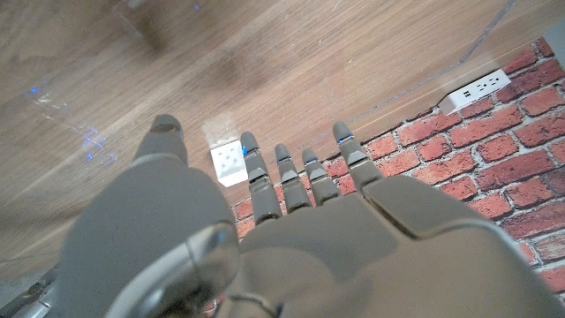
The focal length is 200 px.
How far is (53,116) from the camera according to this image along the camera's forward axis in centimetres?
17.3

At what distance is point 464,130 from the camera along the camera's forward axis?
2.055 ft

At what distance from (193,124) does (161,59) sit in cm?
10.0

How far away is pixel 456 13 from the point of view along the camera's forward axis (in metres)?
0.263

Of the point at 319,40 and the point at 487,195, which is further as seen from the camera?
the point at 487,195

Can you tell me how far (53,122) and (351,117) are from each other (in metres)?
0.467

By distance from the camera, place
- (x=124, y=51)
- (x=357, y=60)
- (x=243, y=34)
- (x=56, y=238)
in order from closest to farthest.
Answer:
(x=124, y=51)
(x=243, y=34)
(x=357, y=60)
(x=56, y=238)

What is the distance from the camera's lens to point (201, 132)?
0.281 meters

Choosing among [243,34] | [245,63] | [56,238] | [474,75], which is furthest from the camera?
[474,75]

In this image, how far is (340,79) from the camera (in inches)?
11.69

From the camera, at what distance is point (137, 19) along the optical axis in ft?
0.441

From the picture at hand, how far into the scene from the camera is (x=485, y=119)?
0.613 meters

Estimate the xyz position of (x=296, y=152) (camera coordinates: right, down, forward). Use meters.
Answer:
(0.048, -0.028, 0.531)

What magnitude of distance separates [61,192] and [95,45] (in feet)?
0.845

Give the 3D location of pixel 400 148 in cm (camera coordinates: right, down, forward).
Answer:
(42.0, -4.7, 67.6)

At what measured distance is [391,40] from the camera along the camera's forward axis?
0.853 ft

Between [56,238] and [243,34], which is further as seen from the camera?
[56,238]

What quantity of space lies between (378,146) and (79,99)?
74.7 cm

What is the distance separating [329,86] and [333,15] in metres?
0.116

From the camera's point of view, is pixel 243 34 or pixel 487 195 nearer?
pixel 243 34

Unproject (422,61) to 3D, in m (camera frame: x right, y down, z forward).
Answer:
(0.253, -0.165, 0.344)

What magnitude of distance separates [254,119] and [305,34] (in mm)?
136

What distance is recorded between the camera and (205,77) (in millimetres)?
198
